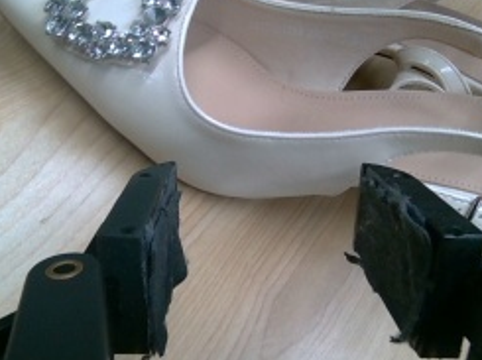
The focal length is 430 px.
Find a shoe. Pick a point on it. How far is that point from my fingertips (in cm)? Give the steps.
Where the fingertips would meet: pixel (262, 219), depth ≈ 11.4 cm
Shoe: pixel (237, 107), depth ≈ 17.5 cm
Ahead = object depth - fingertip depth = 17.5 - 11.4 = 6.1 cm
Right of the fingertips ≈ -0.5 cm
Down from the fingertips ≈ -4.2 cm
Total distance = sqrt(ahead^2 + right^2 + down^2) = sqrt(6.1^2 + (-0.5)^2 + (-4.2)^2) = 7.4 cm
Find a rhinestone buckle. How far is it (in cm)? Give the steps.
Location: (95, 40)
Edges: (46, 9), (178, 9)
Size in the image = 178 - 46 = 132 px
Real size ≈ 4.4 cm
Depth = focal length * real size / size in the image = 430 * 4.4 / 132 = 14.3 cm
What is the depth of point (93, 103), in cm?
15.5
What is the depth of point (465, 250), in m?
0.07
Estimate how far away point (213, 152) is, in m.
0.15
